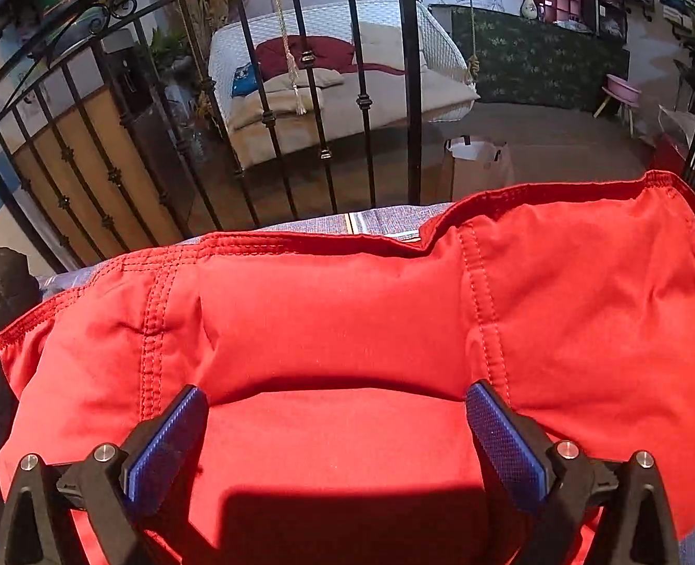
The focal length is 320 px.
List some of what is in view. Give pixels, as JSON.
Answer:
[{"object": "red garment", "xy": [348, 316]}]

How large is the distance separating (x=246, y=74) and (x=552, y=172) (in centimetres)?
147.4

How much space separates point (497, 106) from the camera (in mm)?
1724

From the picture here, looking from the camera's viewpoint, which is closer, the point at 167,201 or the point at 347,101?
the point at 167,201

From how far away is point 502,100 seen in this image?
1.746m

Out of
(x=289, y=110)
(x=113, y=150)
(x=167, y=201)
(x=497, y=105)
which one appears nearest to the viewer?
(x=113, y=150)

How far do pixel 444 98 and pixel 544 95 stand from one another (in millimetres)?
1369

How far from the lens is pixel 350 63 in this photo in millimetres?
1178

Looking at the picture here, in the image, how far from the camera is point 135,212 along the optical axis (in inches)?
27.68

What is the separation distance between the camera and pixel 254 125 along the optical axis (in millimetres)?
988

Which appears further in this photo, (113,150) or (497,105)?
(497,105)

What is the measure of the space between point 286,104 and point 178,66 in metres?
1.089

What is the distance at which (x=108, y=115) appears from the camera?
1.643ft

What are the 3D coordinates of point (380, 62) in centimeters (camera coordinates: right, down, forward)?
(15.5, -99.1, 118.8)

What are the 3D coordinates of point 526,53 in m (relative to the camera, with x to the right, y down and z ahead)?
(1.200, -1.528, 1.467)

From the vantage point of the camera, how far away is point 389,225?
14.02 inches

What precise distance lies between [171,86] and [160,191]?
4.492 feet

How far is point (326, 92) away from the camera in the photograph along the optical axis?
1.076m
